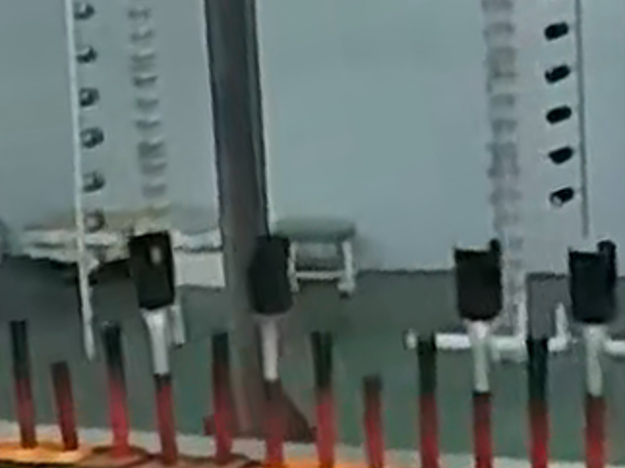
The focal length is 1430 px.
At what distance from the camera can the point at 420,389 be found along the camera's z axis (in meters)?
1.340

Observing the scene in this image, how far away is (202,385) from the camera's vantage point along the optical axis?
1.413 m

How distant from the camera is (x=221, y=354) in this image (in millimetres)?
1397

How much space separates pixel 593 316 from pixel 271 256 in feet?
1.027

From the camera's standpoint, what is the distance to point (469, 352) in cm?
131.5

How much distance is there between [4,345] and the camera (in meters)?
1.479

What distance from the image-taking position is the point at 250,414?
4.587ft

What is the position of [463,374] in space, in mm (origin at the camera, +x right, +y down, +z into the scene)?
(140, 129, 1328)

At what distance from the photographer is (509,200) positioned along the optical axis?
9.280 feet

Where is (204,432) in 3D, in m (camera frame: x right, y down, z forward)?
(-0.107, 0.195, 1.420)

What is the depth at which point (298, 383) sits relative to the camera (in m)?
1.370

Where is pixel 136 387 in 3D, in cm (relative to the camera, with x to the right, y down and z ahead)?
(-17.6, 15.3, 143.8)

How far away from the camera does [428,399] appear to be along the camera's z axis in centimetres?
134.2
